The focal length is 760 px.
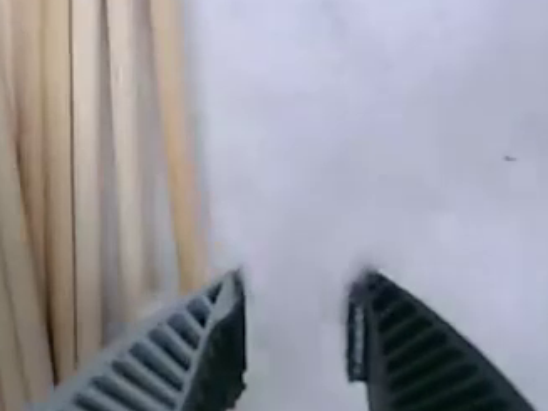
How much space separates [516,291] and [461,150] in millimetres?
37

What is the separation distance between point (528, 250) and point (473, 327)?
0.022 m

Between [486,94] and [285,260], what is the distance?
0.057 meters

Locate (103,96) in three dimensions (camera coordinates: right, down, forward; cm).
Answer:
(-3.5, -2.3, 15.7)

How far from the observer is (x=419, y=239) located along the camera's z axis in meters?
0.168

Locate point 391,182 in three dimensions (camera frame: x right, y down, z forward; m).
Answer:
(0.025, -0.005, 0.162)

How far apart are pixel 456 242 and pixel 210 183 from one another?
0.055m

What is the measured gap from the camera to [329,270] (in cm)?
17.3

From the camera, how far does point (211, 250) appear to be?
172 mm

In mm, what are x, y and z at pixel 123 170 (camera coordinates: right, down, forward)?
(-32, -7, 161)

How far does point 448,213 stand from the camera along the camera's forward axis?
0.541 ft

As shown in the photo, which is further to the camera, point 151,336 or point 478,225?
point 478,225

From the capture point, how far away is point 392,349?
11.7cm

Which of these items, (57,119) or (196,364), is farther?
(57,119)

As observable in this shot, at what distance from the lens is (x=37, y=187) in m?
0.162

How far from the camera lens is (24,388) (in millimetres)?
174

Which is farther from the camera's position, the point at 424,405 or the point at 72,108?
the point at 72,108

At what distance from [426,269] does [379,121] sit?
0.120 ft

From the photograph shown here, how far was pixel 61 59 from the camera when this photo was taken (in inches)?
5.97

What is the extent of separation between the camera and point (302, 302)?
0.580 feet

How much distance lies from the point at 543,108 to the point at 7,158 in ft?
0.361
